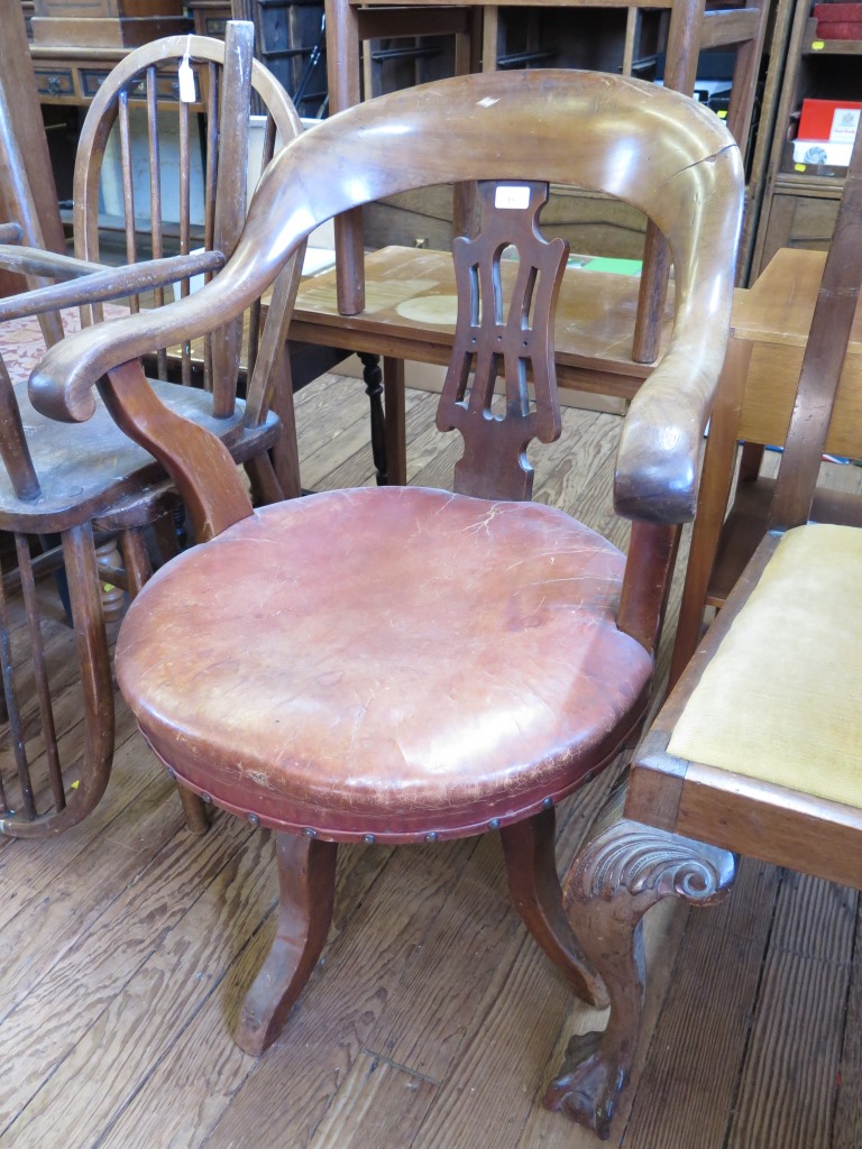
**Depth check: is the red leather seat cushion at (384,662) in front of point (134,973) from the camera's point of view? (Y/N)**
Y

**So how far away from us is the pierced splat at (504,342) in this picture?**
4.4 ft

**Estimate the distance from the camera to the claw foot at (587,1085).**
3.8 ft

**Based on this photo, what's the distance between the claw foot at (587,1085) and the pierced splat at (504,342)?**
2.2 ft

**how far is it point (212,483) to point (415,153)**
1.2 ft

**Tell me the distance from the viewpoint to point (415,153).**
4.3 ft

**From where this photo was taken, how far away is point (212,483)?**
4.2 ft

